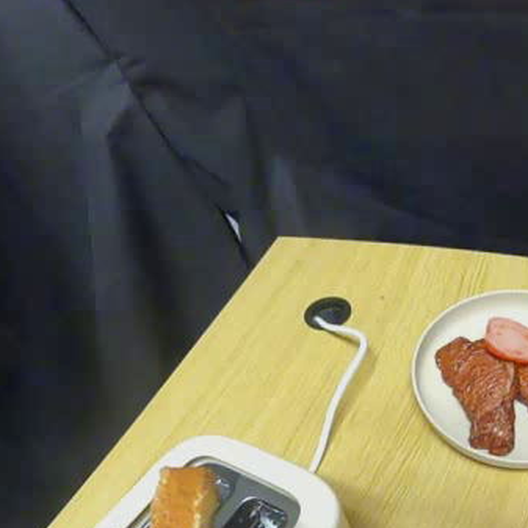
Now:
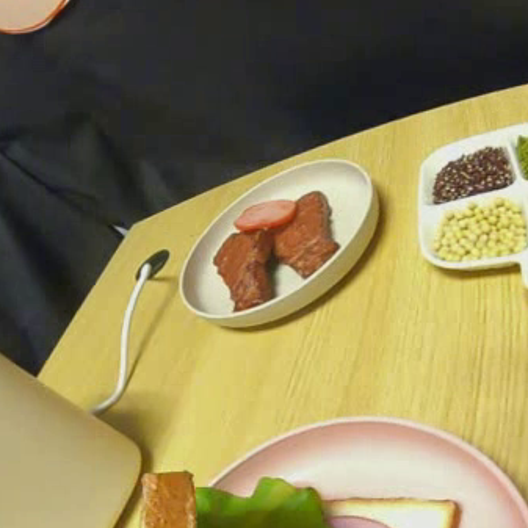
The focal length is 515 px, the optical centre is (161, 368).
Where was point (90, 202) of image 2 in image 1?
[214, 184]
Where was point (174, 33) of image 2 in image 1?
[431, 69]
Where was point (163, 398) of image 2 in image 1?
[376, 503]
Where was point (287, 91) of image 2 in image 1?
[506, 174]
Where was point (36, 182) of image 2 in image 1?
[166, 144]
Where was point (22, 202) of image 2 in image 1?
[137, 160]
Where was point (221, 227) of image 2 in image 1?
[448, 325]
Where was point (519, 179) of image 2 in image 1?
out of view
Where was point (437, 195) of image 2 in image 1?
out of view
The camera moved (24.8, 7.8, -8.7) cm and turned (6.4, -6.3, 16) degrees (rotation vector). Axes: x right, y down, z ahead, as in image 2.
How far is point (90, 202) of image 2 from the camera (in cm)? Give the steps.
In image 1: (214, 184)
Lens distortion: too large to triangulate
Depth ≈ 107.5 cm
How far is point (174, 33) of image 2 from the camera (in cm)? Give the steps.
In image 1: (431, 69)
Lens distortion: too large to triangulate
Depth ≈ 57.8 cm
